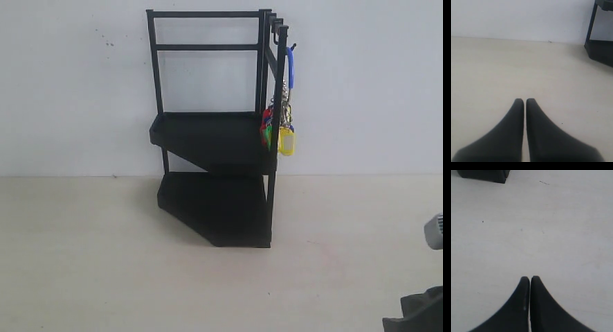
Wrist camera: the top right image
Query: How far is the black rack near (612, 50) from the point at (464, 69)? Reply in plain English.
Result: Looks like 49.4 centimeters.
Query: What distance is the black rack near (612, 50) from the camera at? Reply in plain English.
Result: 58.9 centimeters or so.
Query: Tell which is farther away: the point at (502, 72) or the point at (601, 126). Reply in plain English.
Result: The point at (502, 72) is further.
